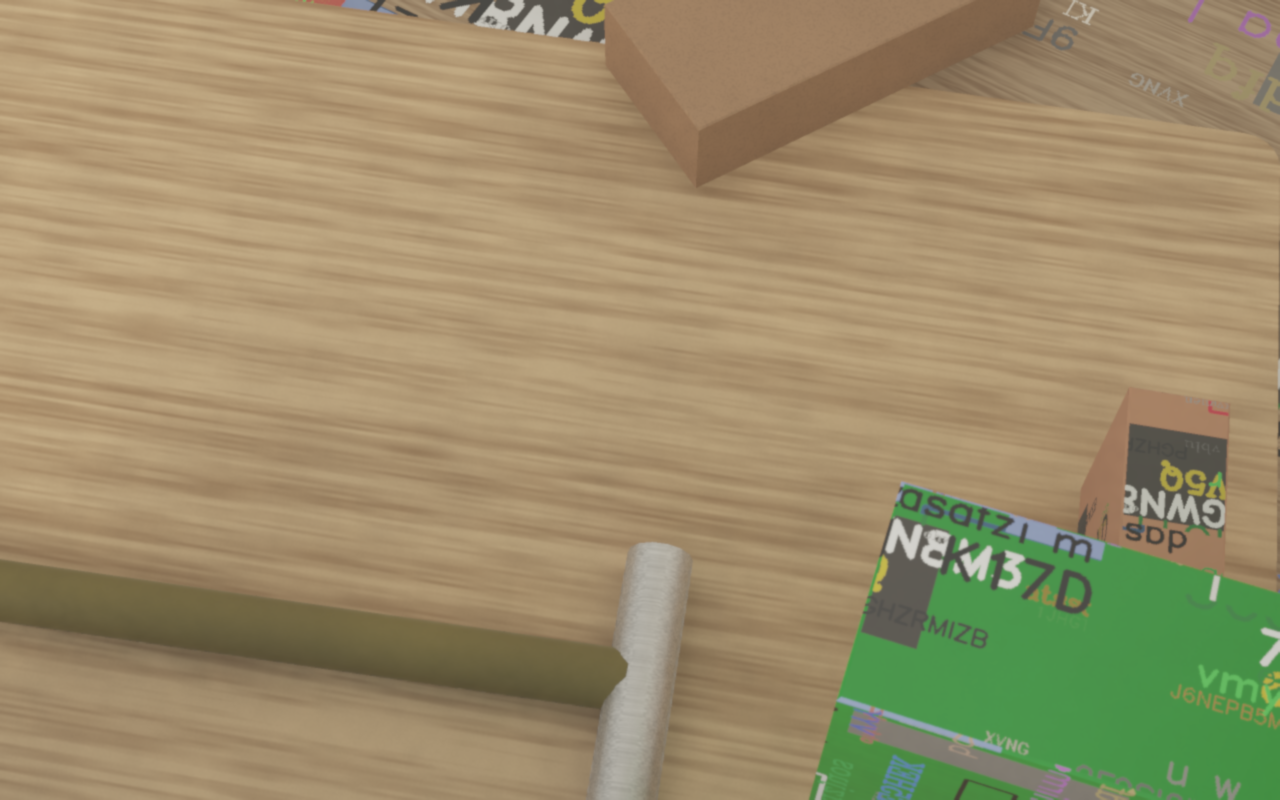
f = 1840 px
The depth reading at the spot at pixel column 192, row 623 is 726 millimeters.
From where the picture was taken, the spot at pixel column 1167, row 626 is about 419 millimeters away.
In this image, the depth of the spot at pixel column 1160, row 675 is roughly 413 millimeters.
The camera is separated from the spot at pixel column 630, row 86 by 875 millimeters.
